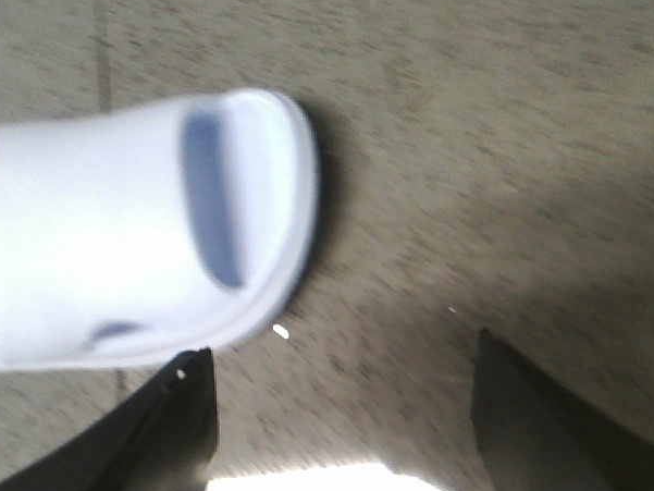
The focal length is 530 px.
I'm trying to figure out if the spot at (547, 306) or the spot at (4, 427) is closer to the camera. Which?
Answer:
The spot at (547, 306).
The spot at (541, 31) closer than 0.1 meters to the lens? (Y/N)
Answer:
N.
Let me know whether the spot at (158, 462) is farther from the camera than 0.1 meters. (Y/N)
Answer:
N.
